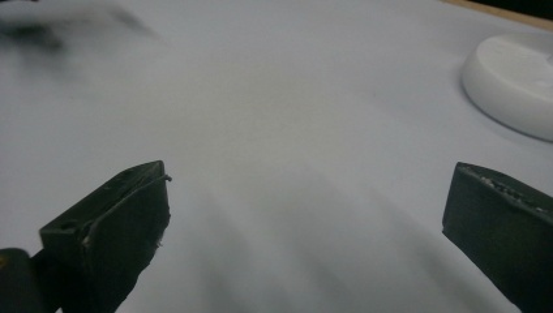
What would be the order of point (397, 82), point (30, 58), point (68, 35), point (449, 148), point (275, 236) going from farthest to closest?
point (68, 35) → point (30, 58) → point (397, 82) → point (449, 148) → point (275, 236)

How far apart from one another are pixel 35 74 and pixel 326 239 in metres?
0.304

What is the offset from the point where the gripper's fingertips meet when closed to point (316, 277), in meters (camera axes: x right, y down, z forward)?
(0.010, 0.050, 0.020)

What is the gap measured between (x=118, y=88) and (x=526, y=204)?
0.279 m

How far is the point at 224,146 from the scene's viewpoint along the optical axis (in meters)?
0.195

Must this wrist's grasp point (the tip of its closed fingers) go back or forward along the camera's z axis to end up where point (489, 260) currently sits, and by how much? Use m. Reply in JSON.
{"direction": "back", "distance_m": 0.041}

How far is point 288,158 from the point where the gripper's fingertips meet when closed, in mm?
74

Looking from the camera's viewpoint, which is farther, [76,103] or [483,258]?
[76,103]

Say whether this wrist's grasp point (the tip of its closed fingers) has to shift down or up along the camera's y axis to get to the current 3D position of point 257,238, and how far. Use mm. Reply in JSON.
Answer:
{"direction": "down", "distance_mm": 36}

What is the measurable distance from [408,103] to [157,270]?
0.210 metres

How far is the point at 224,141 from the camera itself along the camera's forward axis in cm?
19.8

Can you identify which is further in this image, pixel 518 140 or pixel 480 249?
pixel 518 140

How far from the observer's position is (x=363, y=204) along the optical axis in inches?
6.31

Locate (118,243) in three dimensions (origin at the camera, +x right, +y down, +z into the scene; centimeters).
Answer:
(-3.5, 1.9, 6.3)

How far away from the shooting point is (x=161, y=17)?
357 mm

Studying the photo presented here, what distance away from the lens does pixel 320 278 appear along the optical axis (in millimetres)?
132

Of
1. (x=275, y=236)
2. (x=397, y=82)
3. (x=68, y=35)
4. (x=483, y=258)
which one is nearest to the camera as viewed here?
(x=483, y=258)

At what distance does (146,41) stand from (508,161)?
34.6cm

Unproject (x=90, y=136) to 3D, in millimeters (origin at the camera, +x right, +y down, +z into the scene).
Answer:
(-135, -15, 205)

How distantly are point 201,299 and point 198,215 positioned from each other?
4.5cm

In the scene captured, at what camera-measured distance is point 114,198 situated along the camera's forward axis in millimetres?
65

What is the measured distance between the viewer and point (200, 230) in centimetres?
15.1

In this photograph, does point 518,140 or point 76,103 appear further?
point 76,103

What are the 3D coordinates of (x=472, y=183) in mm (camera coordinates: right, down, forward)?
(52, 7, 75)

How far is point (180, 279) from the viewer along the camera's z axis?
0.133 metres

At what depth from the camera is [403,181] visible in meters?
0.170

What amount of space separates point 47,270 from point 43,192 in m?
0.150
